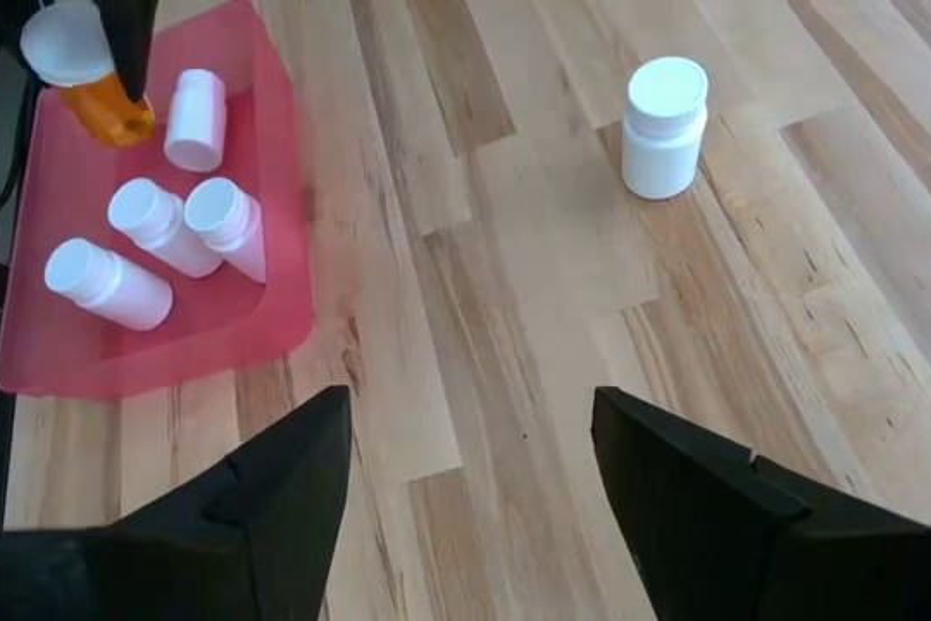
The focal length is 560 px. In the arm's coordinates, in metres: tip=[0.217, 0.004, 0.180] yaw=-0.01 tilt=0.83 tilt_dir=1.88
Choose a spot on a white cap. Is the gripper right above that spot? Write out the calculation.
White cap: pixel (90, 78)
Where the gripper would land: (577, 498)
Error right in the image: about -0.200 m
Error up in the image: about 0.188 m
Image right, in the arm's axes = (cos(yaw), sin(yaw)) = (cos(-0.01), sin(-0.01)) = (1.000, -0.010)
Image up, in the arm's axes = (-sin(yaw), cos(yaw)) = (0.010, 1.000)
Move = error right * image right + error up * image up = -0.200 * (1.000, -0.010) + 0.188 * (0.010, 1.000) = (-0.198, 0.190) m
Goal = tip + move = (0.217, 0.004) + (-0.198, 0.190) = (0.019, 0.194) m
Length of the move = sqrt((-0.198)^2 + 0.190^2) = 0.274 m
Lined up (within 0.02 m)? 0.274 >= 0.02, so no
